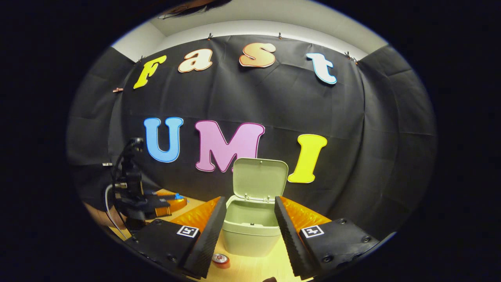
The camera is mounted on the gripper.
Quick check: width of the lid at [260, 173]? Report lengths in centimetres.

19.5 cm

